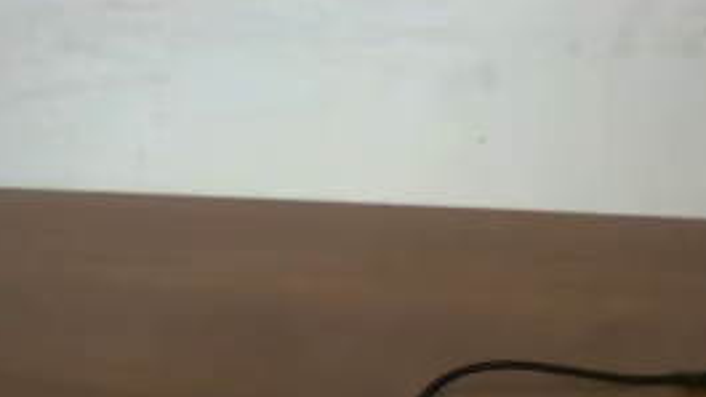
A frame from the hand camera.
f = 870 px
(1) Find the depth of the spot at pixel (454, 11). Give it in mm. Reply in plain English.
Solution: Close to 586 mm.
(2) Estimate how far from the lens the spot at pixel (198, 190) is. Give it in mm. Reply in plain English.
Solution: Maybe 683 mm.
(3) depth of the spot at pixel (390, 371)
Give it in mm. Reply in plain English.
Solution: 447 mm or so.
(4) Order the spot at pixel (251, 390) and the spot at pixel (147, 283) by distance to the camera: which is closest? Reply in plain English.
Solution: The spot at pixel (251, 390) is nearer.
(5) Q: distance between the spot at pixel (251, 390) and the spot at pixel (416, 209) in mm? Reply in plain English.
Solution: I'd say 243 mm.
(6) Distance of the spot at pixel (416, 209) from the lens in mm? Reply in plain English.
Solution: Looks like 642 mm.
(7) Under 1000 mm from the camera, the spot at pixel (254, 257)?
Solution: yes
